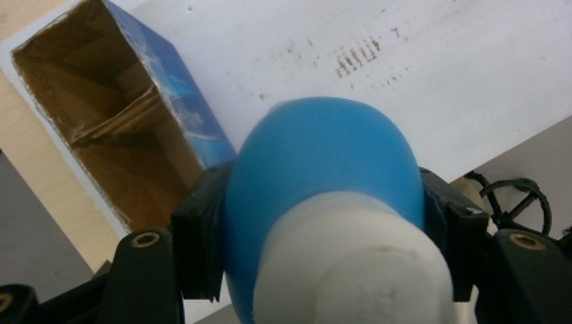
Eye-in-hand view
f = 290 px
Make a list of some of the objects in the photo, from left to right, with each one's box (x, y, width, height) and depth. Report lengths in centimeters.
blue cardboard box: [12, 0, 223, 231]; 40.0 cm
white paper sheet: [117, 0, 455, 181]; 43.3 cm

